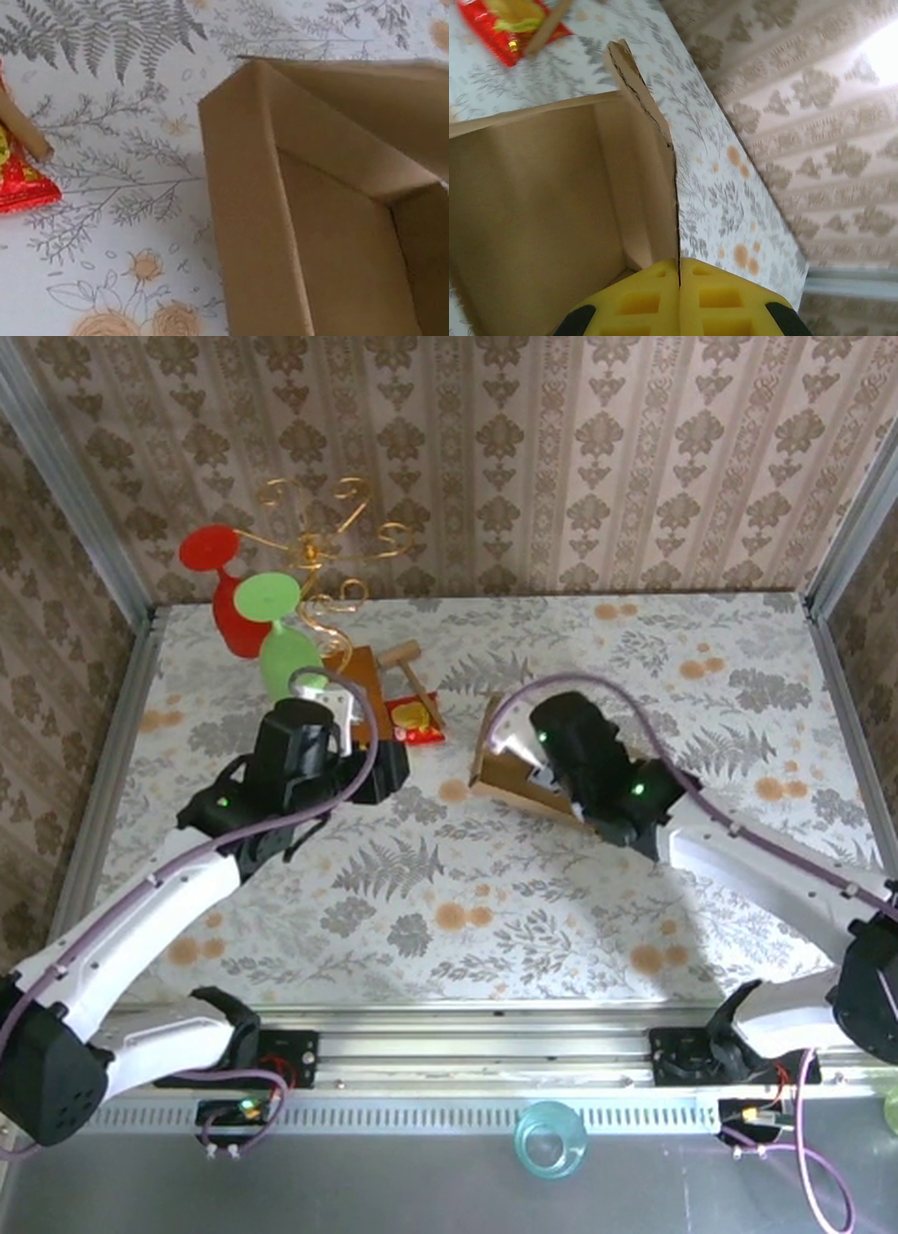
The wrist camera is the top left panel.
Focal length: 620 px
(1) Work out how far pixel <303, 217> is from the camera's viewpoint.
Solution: 363 millimeters.
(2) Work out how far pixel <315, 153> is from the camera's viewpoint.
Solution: 368 millimeters.
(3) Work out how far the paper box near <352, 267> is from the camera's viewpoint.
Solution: 379 millimeters.
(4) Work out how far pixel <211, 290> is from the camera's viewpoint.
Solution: 354 millimeters.
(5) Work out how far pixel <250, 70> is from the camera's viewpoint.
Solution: 307 millimeters.
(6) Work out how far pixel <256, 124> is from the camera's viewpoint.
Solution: 299 millimeters.
